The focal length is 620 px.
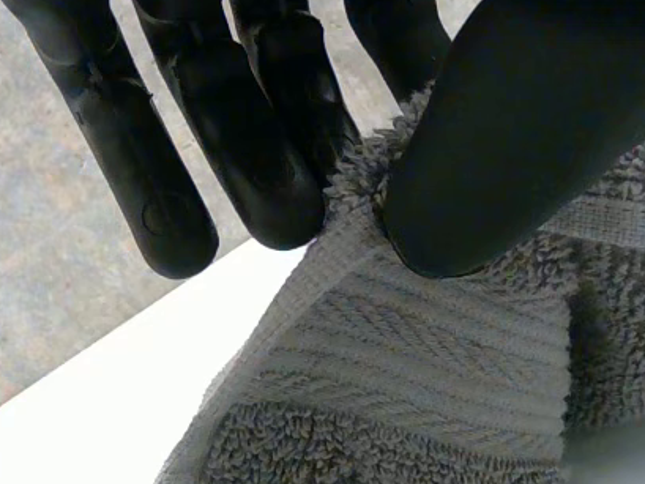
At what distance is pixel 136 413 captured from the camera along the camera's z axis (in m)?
0.435

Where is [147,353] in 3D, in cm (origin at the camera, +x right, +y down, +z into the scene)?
(-15.1, 9.7, 54.2)

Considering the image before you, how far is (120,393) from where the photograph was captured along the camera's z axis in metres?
0.490

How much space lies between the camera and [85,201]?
2.159ft

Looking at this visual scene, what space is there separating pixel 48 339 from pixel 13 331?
0.113ft

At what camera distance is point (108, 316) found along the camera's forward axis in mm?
682

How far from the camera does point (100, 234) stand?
666 mm

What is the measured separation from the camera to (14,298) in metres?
0.656

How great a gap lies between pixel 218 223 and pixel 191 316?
15.6 cm

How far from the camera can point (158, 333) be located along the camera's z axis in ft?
1.895

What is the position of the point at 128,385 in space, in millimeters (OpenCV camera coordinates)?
(-153, 114, 496)

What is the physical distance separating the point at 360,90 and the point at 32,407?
0.476 meters

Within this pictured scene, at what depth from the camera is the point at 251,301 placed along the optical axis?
1.679 ft

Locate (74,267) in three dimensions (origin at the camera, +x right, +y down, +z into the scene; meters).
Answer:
(-0.260, 0.027, 0.666)

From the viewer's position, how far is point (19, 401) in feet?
2.109
